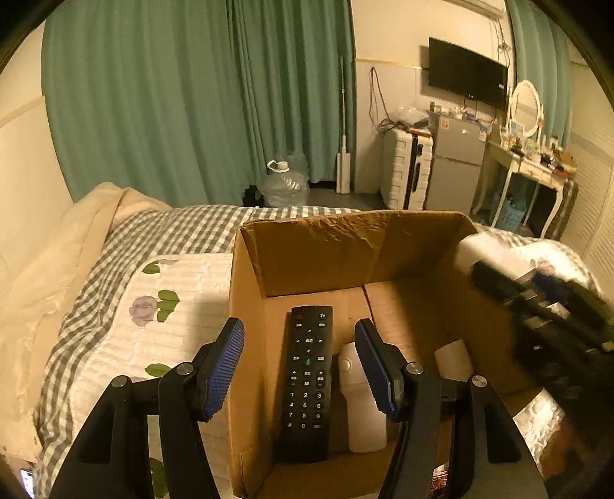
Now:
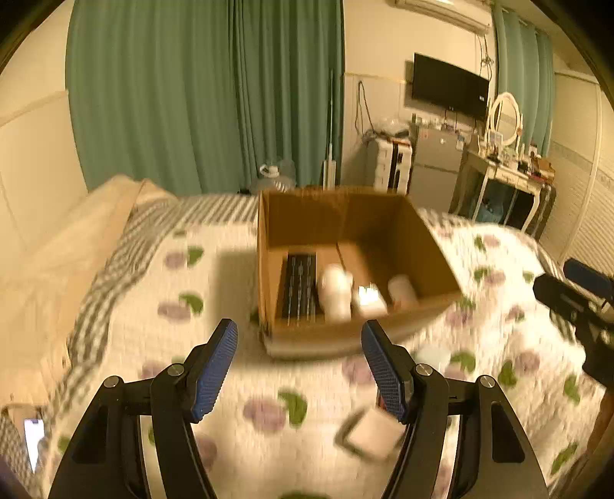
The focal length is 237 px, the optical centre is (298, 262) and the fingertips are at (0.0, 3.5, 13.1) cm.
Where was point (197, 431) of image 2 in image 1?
out of view
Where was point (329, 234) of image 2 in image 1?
[354, 274]
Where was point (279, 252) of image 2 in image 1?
[280, 304]
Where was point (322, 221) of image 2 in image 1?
[344, 255]
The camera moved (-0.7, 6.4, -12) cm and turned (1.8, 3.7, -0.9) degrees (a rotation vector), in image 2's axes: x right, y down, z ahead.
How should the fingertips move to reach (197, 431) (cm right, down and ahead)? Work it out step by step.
In image 1: out of view, so can't triangulate
Depth ~ 18.1 cm
Right of the camera ~ -10.4 cm
Down from the camera ~ 17.5 cm
Offset = (right, down, depth) - fingertips = (-10.4, 17.5, 18.1) - (0.0, 3.5, 13.1) = (-10.4, 14.0, 5.0) cm
Would the fingertips close on that exact spot? no
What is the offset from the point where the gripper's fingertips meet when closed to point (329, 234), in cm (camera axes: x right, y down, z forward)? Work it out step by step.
In image 1: (354, 274)
Lens distortion: small
With the camera's turn undone = (354, 274) rotated by (-1.8, -3.7, 0.9) degrees = (338, 282)
Shift in y = 282 - 234 = 48 px
Pixels from centre = 282 - 262 = 20 px
Depth = (focal length * move down - pixels from centre * move ahead) / shift = (237 * 6.4 - 20 * (-12)) / 48 = (1516.8 - (-240)) / 48 = 1756.8 / 48 = 36.6 cm
Right of the camera = (x - centre x) * depth / focal length = (329 - 298) * 36.6 / 237 = 4.8 cm
Down from the camera = (y - centre y) * depth / focal length = (234 - 262) * 36.6 / 237 = -4.3 cm
Offset = (right, down, depth) - fingertips = (4.8, -4.3, 36.6) - (0.0, 3.5, 13.1) = (4.8, -7.8, 23.5) cm
Would the fingertips close on that exact spot? no
